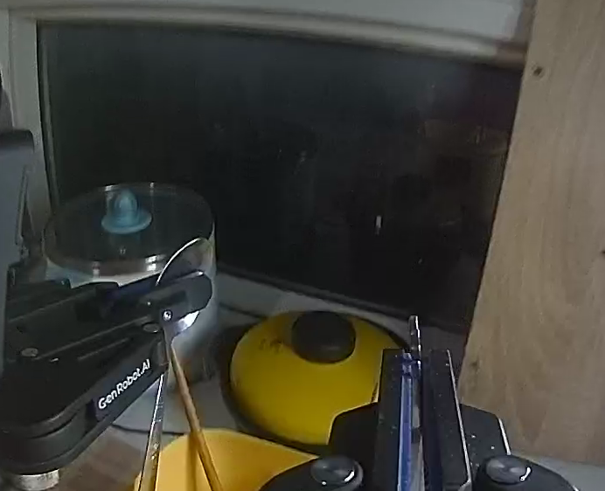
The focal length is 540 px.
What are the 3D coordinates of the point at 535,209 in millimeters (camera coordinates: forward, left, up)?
(374, -173, 27)

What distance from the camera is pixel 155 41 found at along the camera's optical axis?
565 millimetres

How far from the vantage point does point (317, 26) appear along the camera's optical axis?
0.439m

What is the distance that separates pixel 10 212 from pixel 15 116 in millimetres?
616

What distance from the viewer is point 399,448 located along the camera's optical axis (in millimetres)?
81

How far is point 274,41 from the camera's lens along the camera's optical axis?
1.672ft

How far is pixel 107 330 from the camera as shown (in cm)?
20.2

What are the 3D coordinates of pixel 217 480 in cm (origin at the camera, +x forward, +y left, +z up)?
(28.4, 5.3, -13.3)

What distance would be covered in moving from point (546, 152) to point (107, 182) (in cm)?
55.3

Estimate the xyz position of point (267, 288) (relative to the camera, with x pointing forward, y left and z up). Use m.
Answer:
(0.643, 0.042, -0.051)

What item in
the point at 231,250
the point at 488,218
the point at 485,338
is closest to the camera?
the point at 485,338

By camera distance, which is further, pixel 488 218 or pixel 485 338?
pixel 488 218

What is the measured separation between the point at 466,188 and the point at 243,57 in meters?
0.264

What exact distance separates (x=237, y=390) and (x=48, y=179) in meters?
0.493

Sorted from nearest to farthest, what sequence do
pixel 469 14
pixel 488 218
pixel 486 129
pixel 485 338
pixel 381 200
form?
pixel 469 14, pixel 485 338, pixel 486 129, pixel 488 218, pixel 381 200

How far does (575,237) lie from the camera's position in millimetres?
368

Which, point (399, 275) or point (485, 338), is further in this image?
point (399, 275)

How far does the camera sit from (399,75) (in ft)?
1.563

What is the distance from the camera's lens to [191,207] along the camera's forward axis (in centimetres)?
52.1

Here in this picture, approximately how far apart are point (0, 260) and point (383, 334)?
1.188 feet

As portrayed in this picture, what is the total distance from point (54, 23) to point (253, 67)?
1.018 feet

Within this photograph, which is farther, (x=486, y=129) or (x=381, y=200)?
(x=381, y=200)

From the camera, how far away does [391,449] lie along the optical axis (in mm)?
81
